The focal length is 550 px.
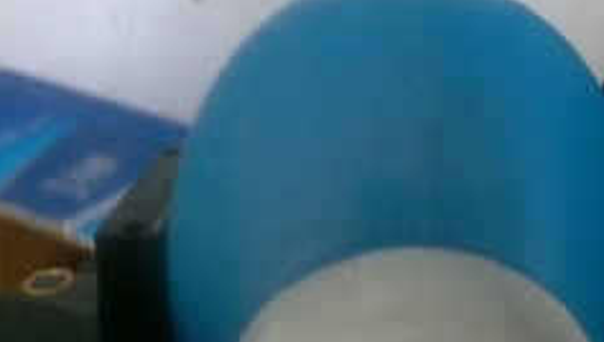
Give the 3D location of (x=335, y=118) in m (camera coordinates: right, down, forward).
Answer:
(0.004, -0.007, 0.069)

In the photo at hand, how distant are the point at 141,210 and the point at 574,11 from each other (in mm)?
312

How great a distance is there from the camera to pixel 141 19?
35.3 cm

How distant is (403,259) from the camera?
6.1 centimetres

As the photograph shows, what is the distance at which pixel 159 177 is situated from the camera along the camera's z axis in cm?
9.7

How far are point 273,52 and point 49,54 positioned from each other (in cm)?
34.6

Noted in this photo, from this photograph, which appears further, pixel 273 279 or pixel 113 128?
pixel 113 128

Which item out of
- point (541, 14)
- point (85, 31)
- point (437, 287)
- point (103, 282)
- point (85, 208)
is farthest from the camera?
point (85, 31)

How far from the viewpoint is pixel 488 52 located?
0.072 meters

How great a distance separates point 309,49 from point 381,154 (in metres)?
0.018

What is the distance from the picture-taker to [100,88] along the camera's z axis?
1.231 feet

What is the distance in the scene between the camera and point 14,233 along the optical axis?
276 mm

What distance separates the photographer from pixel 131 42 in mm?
360

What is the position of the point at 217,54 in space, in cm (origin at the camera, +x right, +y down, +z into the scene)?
(-5.4, -7.5, 35.5)

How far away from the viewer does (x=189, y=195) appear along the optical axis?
0.250ft

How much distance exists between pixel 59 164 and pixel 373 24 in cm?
24.1

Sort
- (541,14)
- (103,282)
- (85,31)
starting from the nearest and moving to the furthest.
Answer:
1. (103,282)
2. (541,14)
3. (85,31)

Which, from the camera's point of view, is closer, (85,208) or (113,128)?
(85,208)

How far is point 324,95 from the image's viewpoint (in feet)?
0.230

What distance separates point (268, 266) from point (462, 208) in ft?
0.079

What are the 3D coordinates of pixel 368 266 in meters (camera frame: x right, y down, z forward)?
(0.007, 0.010, 0.061)

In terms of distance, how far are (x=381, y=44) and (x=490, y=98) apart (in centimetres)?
1.6

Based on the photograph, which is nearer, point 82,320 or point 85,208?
point 82,320
